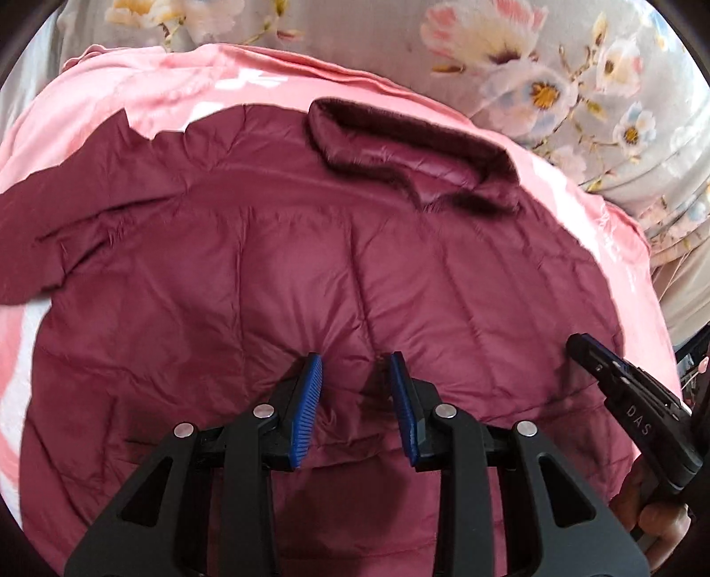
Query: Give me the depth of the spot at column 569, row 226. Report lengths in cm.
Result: 34.6 cm
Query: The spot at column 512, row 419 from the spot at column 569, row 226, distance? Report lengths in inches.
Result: 15.3 in
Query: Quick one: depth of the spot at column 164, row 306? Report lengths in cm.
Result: 11.7 cm
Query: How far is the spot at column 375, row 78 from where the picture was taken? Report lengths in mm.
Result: 355 mm
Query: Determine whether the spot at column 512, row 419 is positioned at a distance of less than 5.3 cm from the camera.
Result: no
